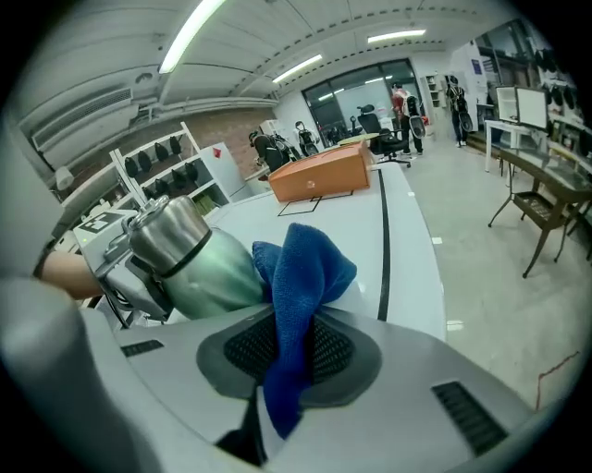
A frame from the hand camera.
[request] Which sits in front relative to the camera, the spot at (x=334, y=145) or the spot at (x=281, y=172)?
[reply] the spot at (x=281, y=172)
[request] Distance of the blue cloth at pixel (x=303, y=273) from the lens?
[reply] 3.4 in
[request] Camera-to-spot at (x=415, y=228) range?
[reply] 5.4 in
